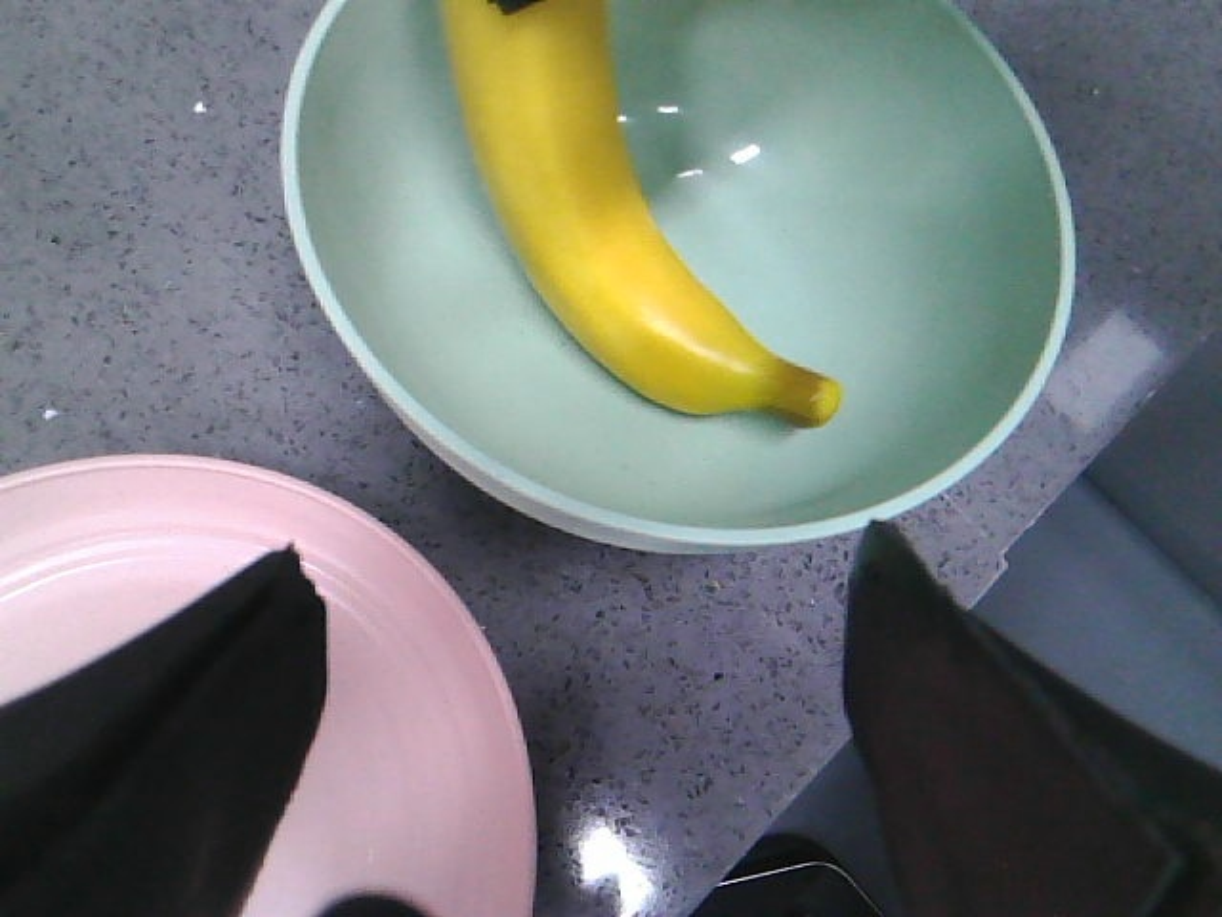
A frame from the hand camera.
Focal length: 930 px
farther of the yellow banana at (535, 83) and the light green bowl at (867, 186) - The light green bowl
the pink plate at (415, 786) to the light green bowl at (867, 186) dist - 22.0 cm
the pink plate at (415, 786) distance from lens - 24.6 cm
